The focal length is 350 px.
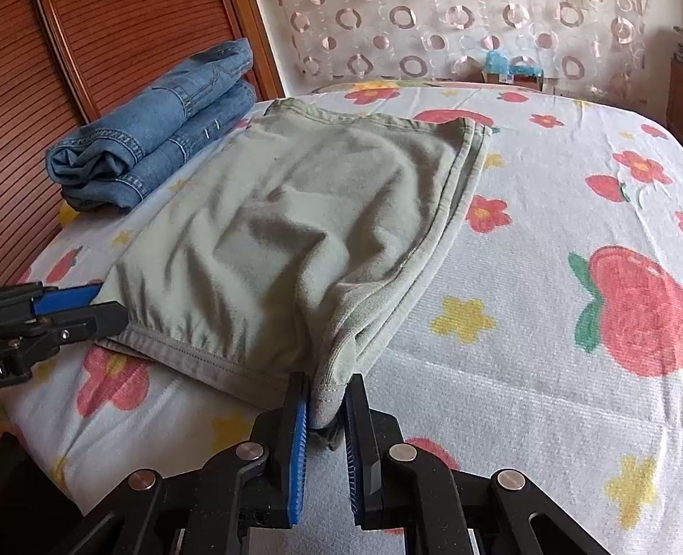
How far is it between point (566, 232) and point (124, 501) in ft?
0.795

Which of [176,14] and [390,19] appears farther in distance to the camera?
[390,19]

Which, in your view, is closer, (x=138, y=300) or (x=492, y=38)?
(x=138, y=300)

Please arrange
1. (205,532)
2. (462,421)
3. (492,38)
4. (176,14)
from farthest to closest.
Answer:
(492,38), (176,14), (462,421), (205,532)

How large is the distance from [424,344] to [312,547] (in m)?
0.097

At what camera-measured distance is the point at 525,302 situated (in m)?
0.166

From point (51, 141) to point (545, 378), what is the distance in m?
0.915

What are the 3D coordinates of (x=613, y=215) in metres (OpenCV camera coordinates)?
(0.186, -0.047, 0.201)

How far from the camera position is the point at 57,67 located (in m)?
0.548

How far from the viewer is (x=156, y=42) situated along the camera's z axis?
2.486 ft

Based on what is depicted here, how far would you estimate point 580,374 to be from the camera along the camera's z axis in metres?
0.133

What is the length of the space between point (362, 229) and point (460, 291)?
58mm

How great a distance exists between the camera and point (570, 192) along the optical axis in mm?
225

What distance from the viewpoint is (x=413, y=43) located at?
165.6cm

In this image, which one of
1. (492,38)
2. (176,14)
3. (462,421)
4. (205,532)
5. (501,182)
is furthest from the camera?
(492,38)

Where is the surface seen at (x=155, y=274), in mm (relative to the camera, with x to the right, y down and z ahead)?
(-102, -3, 186)

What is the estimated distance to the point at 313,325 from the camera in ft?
0.474

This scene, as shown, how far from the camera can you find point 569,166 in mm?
250

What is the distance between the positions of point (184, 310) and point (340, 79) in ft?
7.110

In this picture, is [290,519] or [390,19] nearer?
[290,519]

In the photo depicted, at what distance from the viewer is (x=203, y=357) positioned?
153 mm

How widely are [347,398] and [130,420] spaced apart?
11.6 cm

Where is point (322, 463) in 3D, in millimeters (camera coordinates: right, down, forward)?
(-6, 68, 123)
